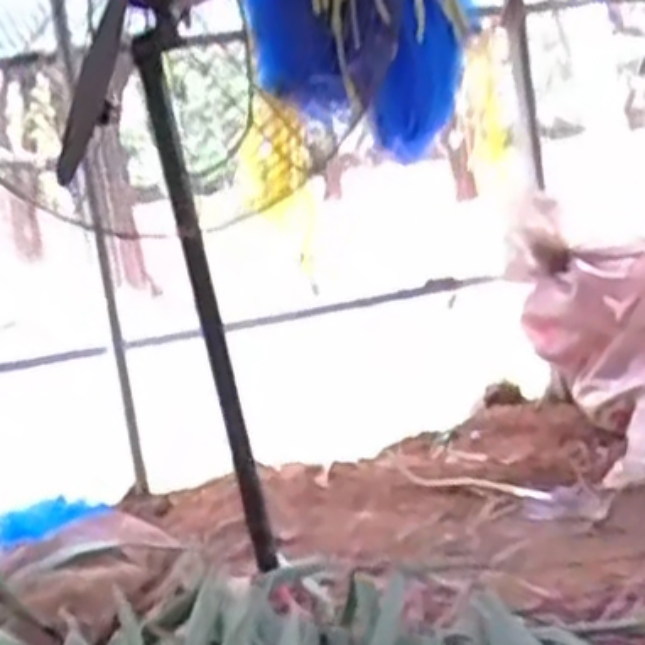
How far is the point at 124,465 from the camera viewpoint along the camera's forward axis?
8.505 ft

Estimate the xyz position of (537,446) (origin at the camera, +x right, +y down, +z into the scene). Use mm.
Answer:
(499, 287, 2642)

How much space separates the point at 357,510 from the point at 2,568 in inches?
27.05

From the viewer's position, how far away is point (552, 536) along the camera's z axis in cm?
216.6

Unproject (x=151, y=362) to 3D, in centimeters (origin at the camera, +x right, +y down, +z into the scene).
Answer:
(-35.6, 8.2, 241.9)

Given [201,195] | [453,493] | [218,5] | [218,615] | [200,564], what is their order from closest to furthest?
[218,615] < [218,5] < [200,564] < [453,493] < [201,195]

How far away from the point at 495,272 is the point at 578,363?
296mm

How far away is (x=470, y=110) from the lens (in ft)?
9.260

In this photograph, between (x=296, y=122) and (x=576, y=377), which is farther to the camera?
(x=576, y=377)

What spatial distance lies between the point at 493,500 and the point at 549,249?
25.09 inches

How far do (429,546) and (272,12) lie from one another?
3.439 feet

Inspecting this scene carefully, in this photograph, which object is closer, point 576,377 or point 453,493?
point 453,493

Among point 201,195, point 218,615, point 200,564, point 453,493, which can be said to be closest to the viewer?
point 218,615

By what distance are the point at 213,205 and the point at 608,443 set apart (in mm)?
1097

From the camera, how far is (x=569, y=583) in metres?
1.842

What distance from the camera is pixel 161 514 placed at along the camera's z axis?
238.3cm

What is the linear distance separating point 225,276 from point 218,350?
85.8cm

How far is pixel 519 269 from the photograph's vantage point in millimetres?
2648

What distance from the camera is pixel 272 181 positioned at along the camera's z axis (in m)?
2.683

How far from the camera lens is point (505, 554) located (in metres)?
2.143

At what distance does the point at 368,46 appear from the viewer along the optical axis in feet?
7.809

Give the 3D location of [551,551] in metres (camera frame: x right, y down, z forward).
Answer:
(0.423, 0.423, 2.114)

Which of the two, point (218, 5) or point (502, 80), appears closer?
point (218, 5)
